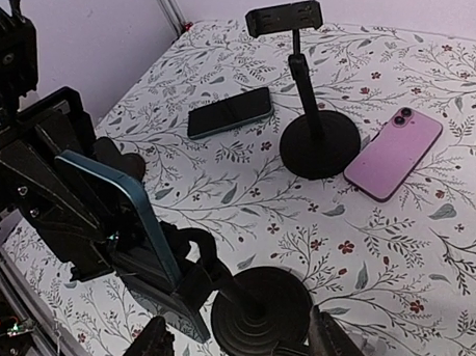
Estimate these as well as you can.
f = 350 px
The lateral correction needed for the phone stand at (320, 141) is to the right.
The phone stand at (320, 141) is at a depth of 461 millimeters.
